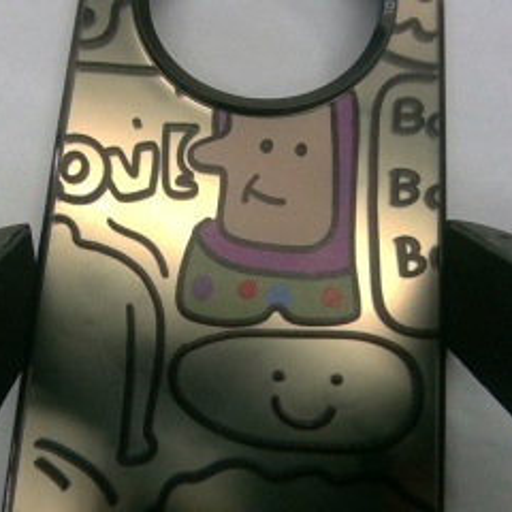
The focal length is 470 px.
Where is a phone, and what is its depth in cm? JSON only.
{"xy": [235, 378], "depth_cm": 8.0}
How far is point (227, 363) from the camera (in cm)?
8.1
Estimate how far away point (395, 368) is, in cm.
7.9
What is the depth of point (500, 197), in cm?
10.0
